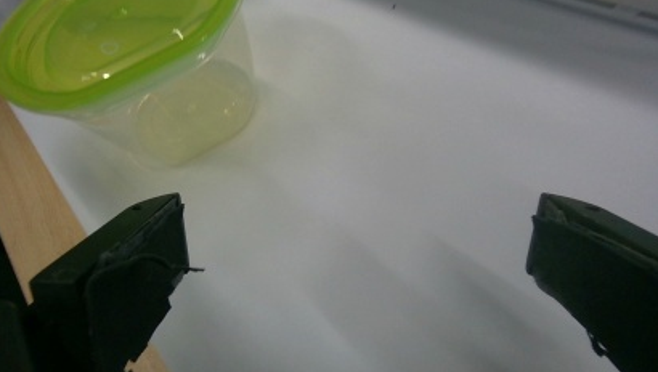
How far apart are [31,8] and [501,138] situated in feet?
0.682

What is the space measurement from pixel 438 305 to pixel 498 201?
0.047 metres

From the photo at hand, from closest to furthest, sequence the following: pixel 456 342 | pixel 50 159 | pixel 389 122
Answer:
pixel 456 342
pixel 389 122
pixel 50 159

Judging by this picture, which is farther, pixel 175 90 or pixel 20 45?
pixel 175 90

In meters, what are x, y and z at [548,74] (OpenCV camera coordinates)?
(0.100, -0.051, 0.159)

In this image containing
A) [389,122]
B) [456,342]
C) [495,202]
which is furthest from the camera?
[389,122]

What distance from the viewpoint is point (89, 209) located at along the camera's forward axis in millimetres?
170

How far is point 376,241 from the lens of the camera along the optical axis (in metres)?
0.136

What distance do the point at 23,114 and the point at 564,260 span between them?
28.9 centimetres

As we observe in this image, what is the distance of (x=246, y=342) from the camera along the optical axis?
4.97 inches

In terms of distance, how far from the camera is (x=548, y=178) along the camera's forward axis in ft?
0.444

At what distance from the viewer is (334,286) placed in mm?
130

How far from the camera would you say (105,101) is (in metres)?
0.117

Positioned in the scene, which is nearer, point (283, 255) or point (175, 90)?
point (283, 255)

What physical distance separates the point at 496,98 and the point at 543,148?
0.031 metres

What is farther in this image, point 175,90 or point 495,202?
point 175,90

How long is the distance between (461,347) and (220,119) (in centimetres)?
15.0

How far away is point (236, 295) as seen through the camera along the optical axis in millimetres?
136

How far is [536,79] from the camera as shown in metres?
0.159

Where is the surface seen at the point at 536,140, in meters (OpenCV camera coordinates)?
(0.086, -0.019, 0.144)

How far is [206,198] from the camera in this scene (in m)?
0.161

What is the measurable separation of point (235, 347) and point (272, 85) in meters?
0.129

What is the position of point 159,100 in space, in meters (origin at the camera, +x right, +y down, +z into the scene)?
(-0.098, -0.050, 0.200)
